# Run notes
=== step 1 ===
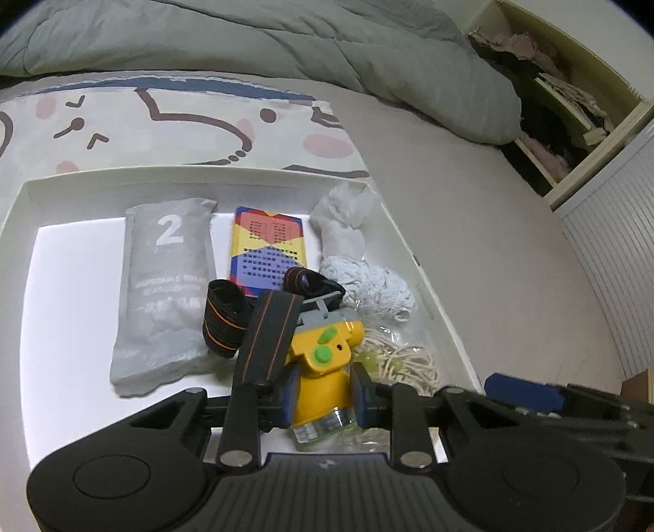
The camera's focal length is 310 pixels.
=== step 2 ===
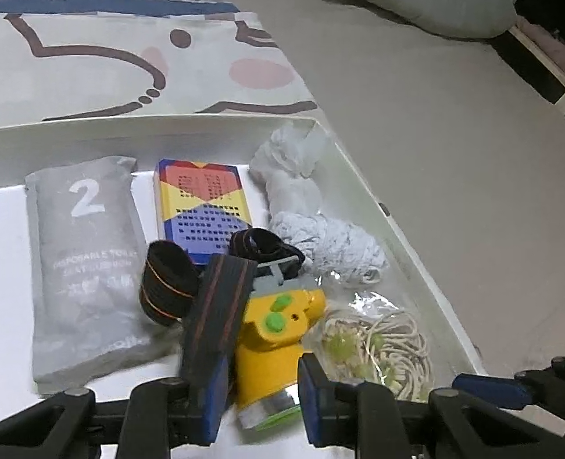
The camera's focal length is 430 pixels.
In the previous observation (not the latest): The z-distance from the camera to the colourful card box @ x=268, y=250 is twenty-three centimetres.
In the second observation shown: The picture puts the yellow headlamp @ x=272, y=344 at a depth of twenty centimetres.
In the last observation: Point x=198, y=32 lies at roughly forty-three centimetres from the camera.
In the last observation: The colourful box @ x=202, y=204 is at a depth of twenty-eight centimetres.
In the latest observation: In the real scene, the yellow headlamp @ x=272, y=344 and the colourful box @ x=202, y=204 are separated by eleven centimetres, point to point.
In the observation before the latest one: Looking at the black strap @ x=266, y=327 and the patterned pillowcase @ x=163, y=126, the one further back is the patterned pillowcase.
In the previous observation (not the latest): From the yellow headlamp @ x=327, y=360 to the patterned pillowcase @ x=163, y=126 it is thirty-one centimetres.
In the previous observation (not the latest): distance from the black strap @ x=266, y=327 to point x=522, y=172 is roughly one hundred fifteen centimetres
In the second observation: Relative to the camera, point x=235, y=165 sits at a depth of thirty-three centimetres.
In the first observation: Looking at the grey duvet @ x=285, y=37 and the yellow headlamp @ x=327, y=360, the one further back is the grey duvet.
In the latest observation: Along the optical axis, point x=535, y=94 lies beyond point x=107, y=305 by seventy-three centimetres.
